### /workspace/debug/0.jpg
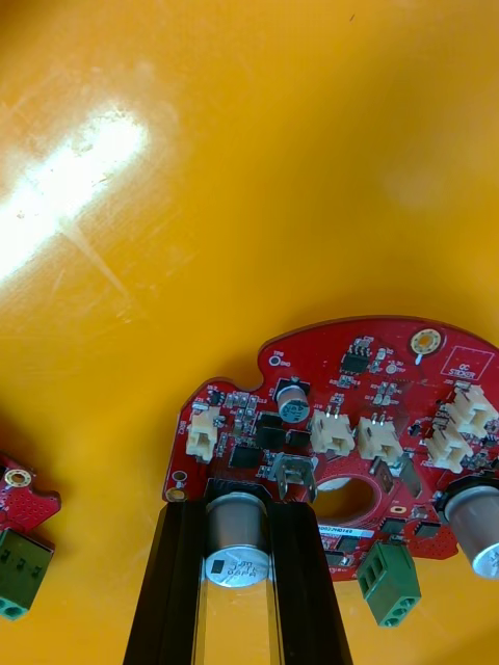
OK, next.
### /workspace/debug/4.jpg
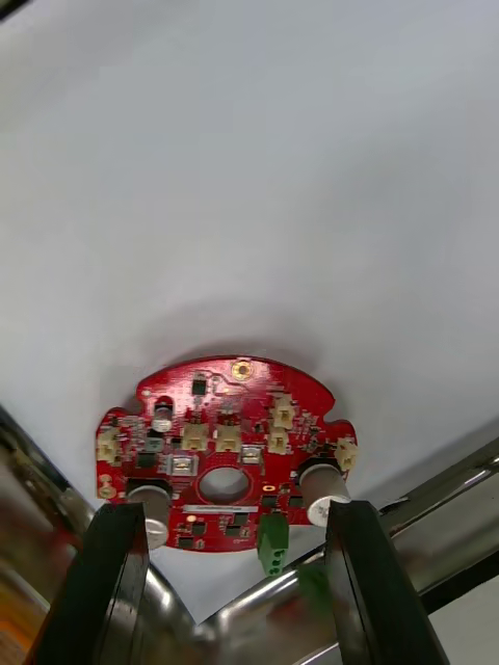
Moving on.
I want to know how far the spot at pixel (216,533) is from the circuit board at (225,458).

4 cm

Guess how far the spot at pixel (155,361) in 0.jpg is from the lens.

10 cm

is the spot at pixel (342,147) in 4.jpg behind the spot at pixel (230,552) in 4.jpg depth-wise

no

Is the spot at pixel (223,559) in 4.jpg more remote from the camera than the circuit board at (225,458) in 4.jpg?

yes

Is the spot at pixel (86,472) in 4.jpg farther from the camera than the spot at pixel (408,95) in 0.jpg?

yes

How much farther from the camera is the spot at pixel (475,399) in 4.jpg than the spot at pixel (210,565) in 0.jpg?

7 cm

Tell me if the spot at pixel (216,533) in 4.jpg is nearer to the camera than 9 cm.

no

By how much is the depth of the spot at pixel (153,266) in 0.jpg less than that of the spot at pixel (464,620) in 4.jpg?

6 cm

